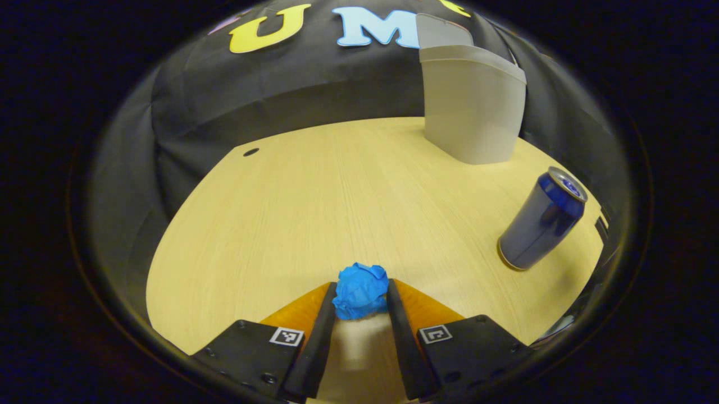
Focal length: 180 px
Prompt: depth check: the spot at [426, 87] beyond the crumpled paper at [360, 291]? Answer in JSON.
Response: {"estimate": true}

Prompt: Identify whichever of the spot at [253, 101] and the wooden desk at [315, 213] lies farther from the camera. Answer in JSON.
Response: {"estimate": "spot at [253, 101]"}

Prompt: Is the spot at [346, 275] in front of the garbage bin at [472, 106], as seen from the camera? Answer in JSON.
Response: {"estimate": true}

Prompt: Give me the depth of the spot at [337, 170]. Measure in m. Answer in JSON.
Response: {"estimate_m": 0.327}

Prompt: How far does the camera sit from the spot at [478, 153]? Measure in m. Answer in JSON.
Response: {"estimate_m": 0.291}

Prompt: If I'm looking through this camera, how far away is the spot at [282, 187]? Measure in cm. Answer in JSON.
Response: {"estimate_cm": 29.9}

